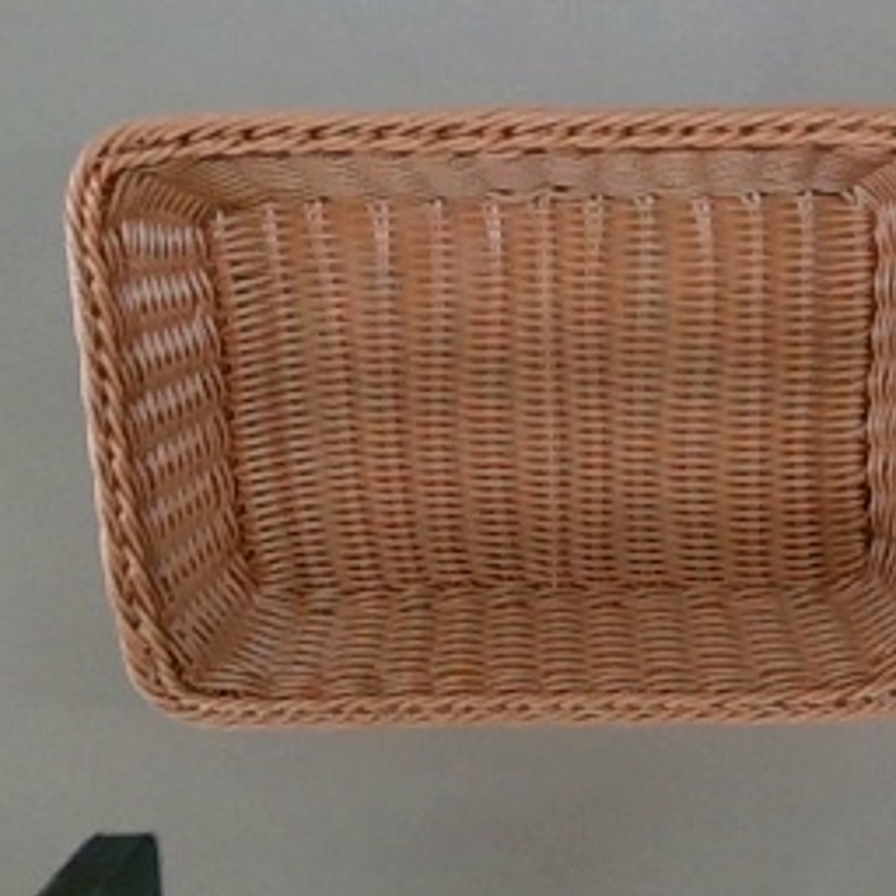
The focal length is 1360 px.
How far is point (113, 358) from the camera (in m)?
0.514
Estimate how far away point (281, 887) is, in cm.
62.9
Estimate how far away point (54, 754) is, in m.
0.612
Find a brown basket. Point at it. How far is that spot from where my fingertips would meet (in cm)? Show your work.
Where the fingertips would meet: pixel (566, 864), depth ≈ 16.4 cm
Brown basket: pixel (495, 414), depth ≈ 57.8 cm
Forward = object depth − fingertip depth = 57.8 − 16.4 = 41.4 cm
Right of the fingertips ≈ -5.6 cm
Down from the fingertips ≈ -3.5 cm
Distance = √(forward² + right² + down²) = √(41.4² + (-5.6)² + (-3.5)²) = 41.9 cm
